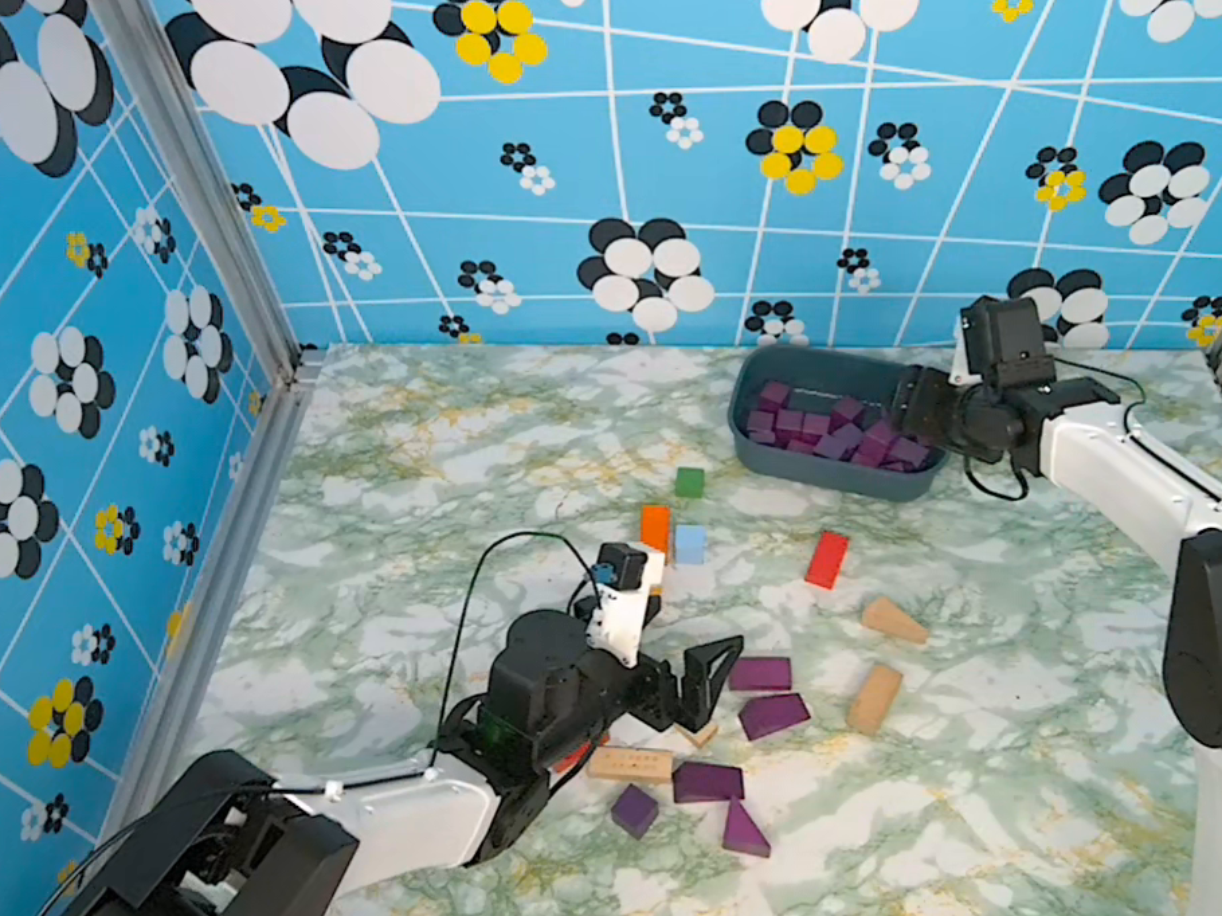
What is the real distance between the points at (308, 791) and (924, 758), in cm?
57.9
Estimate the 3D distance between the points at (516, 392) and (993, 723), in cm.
64.8
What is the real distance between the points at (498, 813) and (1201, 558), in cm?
45.9
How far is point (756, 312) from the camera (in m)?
1.230
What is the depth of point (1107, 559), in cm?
104.3
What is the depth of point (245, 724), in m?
0.932
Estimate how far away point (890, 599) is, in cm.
100.3
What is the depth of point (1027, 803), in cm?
88.6
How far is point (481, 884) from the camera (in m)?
0.842
